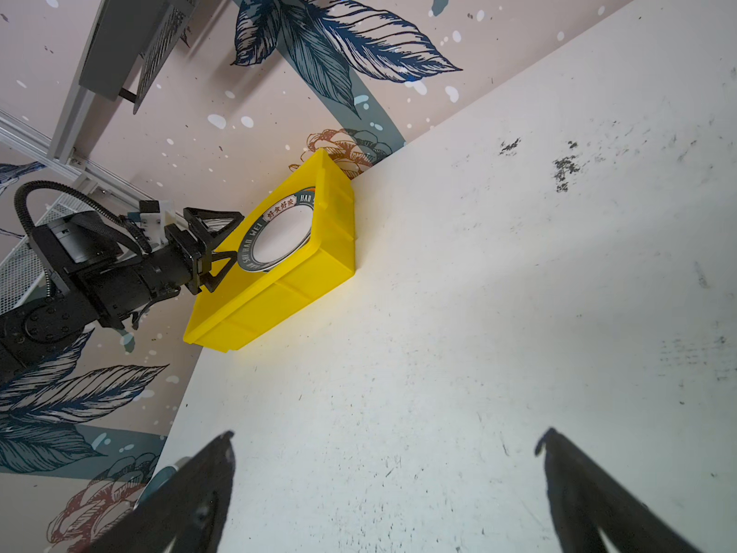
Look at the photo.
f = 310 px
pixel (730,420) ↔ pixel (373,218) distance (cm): 45.7
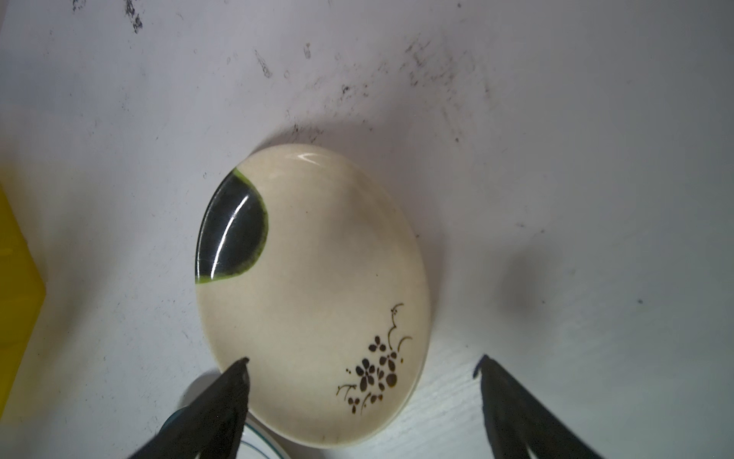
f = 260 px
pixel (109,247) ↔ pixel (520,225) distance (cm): 33.8
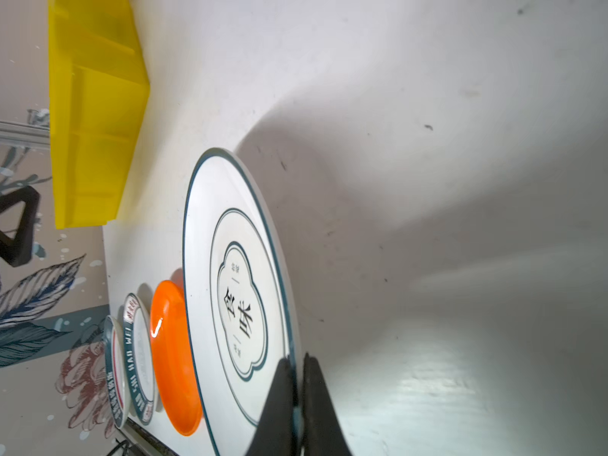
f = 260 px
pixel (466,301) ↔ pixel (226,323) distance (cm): 14.6
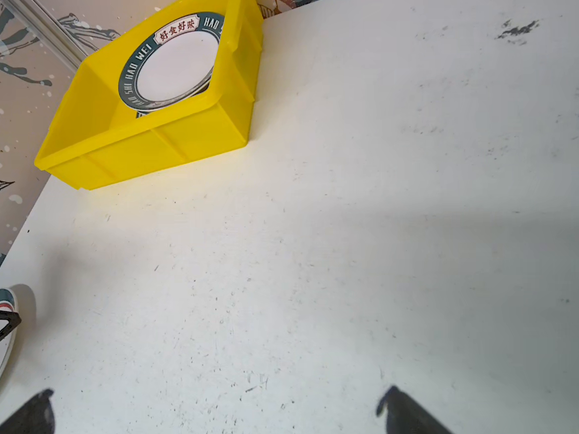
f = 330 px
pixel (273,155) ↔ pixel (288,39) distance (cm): 19.7
